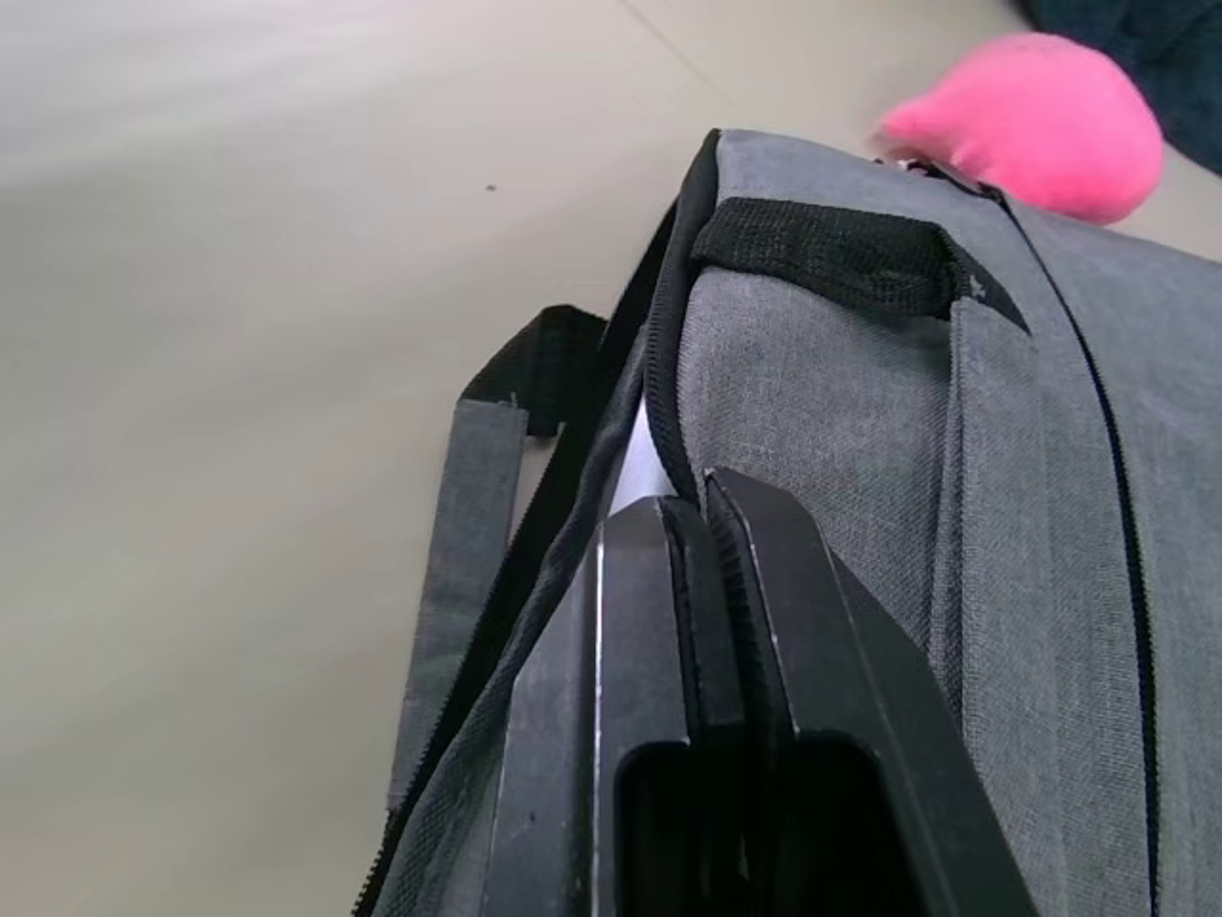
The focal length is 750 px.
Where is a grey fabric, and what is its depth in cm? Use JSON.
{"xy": [482, 469], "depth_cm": 18.7}
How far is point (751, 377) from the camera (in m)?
0.12
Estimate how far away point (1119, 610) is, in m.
0.12
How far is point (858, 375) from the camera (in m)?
0.13
